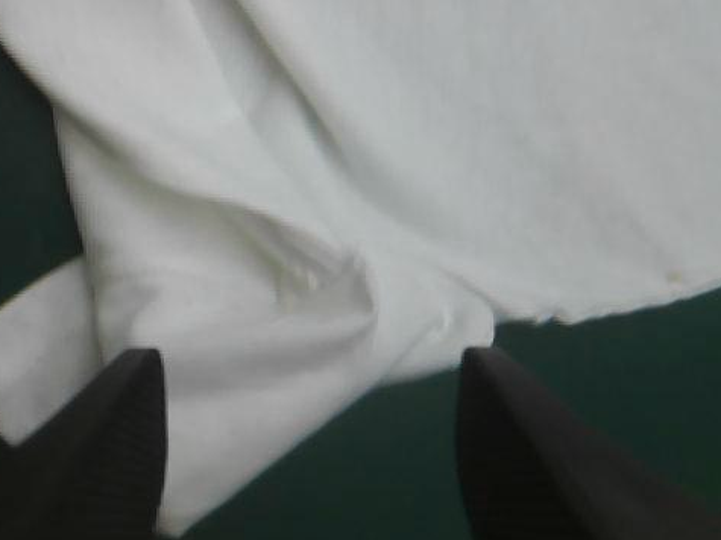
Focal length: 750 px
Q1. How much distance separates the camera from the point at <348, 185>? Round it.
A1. 25 centimetres

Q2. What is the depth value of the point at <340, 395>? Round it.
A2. 26 centimetres

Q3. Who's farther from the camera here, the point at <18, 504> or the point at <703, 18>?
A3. The point at <703, 18>

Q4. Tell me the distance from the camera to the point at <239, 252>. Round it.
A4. 24 centimetres

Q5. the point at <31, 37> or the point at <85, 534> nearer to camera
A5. The point at <85, 534>

